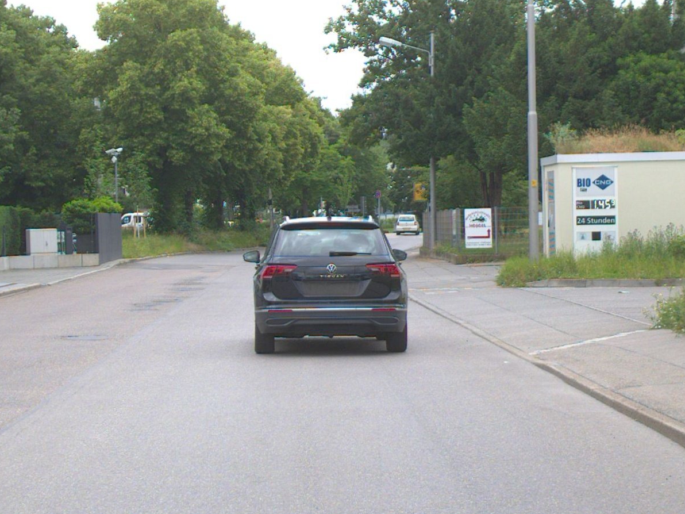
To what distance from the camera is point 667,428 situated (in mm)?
14008

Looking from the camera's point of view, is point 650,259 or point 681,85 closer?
point 650,259

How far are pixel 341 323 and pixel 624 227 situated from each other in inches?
914

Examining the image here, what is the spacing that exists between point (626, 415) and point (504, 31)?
193 ft

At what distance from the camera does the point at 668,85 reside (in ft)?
204

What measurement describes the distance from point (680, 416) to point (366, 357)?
334 inches

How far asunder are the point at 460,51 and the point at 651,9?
1134cm

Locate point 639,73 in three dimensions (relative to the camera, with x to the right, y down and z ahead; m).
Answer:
(9.45, -5.80, 62.96)

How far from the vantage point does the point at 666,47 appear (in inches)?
2521

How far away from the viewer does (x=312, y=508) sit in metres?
10.5

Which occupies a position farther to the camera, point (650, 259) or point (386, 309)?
point (650, 259)

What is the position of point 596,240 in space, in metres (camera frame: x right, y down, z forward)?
(5.70, -0.37, 44.35)

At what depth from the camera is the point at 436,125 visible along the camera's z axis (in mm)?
73894

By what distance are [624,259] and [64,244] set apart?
33351 mm

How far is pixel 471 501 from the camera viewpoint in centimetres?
1072

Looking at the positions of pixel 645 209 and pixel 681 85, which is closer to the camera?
pixel 645 209

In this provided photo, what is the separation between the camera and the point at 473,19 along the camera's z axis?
242 feet

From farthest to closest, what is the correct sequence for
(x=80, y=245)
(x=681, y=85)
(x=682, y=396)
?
(x=80, y=245) → (x=681, y=85) → (x=682, y=396)

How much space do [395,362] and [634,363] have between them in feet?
10.0

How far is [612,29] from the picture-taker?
214ft

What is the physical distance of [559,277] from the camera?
4187cm

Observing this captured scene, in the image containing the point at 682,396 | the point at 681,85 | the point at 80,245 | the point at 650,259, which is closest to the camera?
the point at 682,396

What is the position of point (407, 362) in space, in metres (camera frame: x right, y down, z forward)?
(0.71, 1.15, 21.54)
